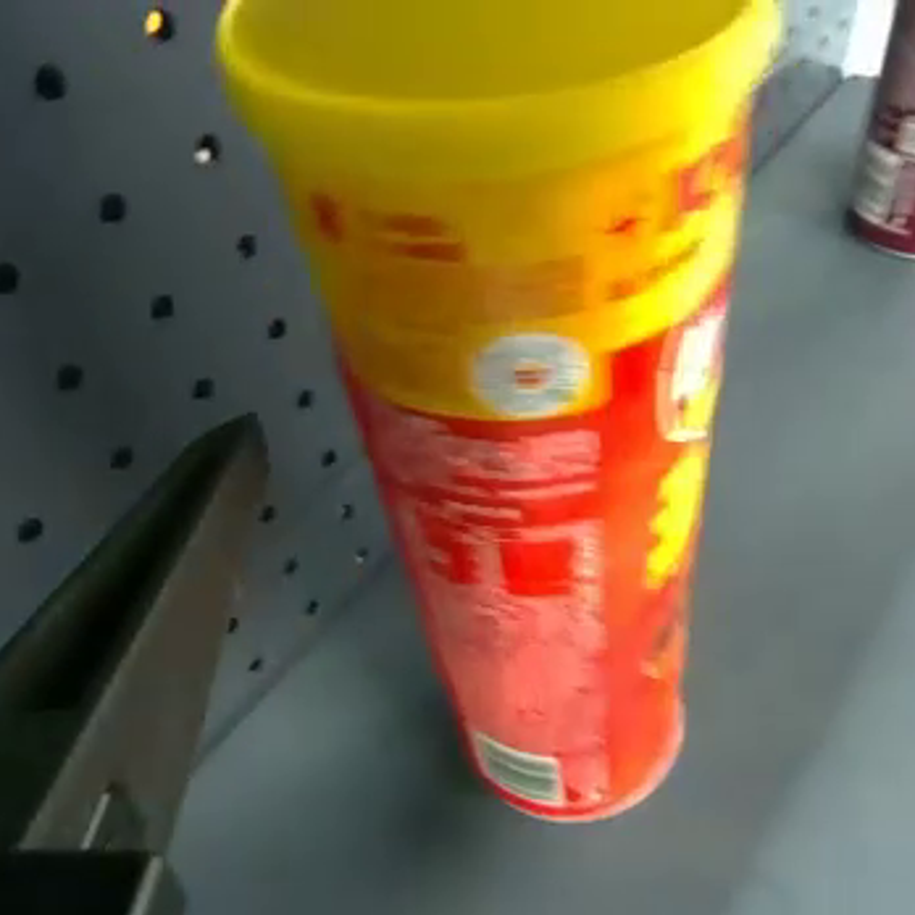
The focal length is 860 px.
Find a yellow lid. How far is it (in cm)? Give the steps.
Pixel: (387, 88)
Opposite edges: (232, 89), (750, 89)
Apparent size = 750 - 232 = 518 px
Physical size ≈ 6.0 cm
Distance = focal length · physical size / apparent size = 860 · 6.0 / 518 = 10.0 cm
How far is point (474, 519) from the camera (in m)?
0.141
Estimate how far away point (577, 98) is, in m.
0.087
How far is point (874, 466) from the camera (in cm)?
31.2
